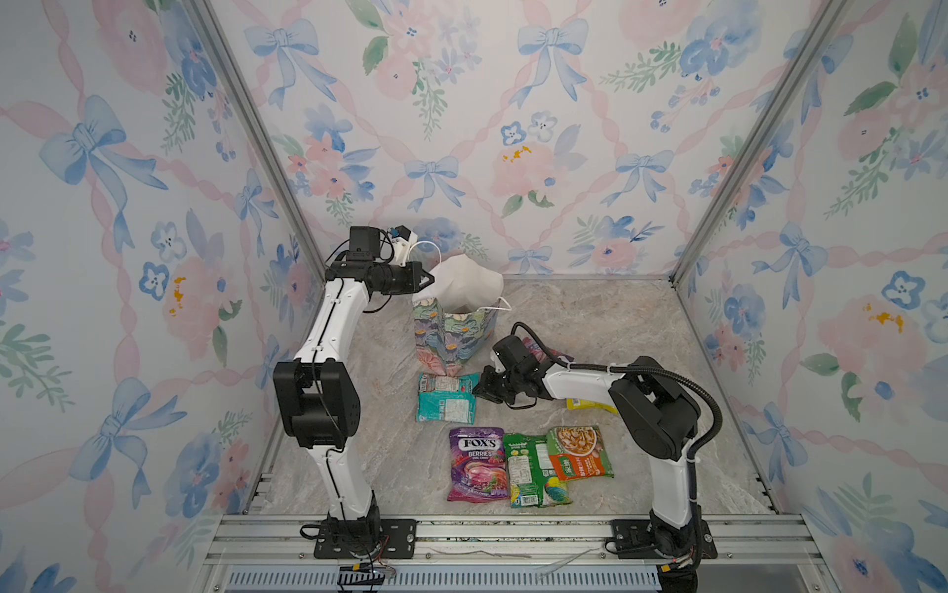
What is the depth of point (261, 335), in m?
0.922
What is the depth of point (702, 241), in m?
1.109
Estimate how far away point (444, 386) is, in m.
0.943
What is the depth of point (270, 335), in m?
0.961
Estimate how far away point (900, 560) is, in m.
0.600
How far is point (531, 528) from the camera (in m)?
0.778
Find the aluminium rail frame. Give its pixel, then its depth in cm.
(452, 555), 74.1 cm
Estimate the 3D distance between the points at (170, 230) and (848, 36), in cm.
128.0
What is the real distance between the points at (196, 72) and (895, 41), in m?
1.247
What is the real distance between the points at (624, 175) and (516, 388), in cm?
64.8
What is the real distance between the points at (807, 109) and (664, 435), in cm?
78.7
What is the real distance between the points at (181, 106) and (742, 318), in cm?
132.8
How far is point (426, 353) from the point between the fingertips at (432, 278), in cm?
21.4
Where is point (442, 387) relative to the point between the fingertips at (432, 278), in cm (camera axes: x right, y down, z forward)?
1.8, 27.0, 5.5
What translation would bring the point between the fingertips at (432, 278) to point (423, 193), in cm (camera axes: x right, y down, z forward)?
-4.4, -25.4, 15.1
